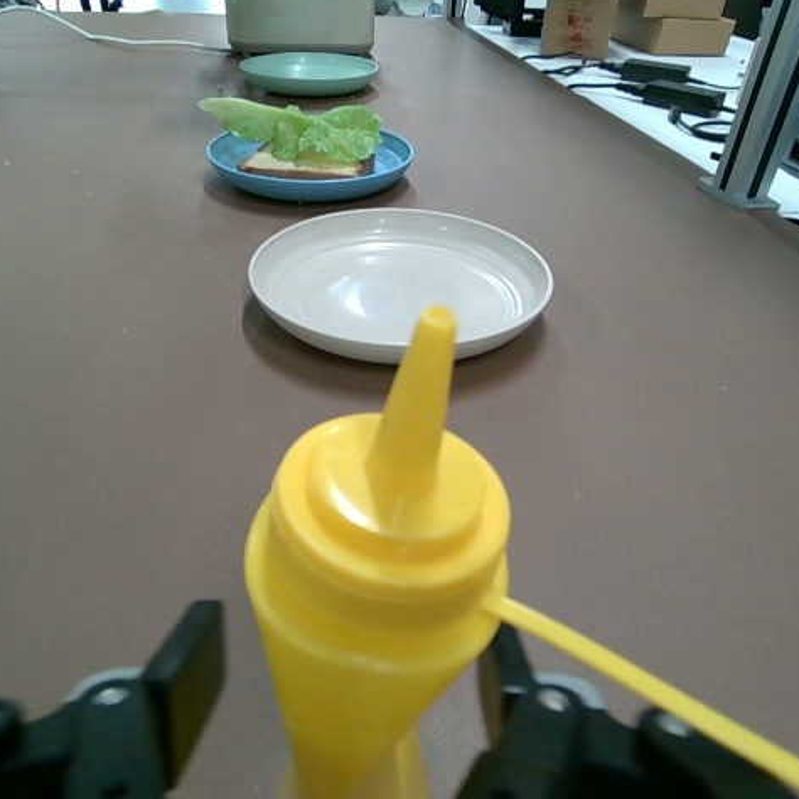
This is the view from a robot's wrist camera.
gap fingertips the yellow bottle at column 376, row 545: 8 cm
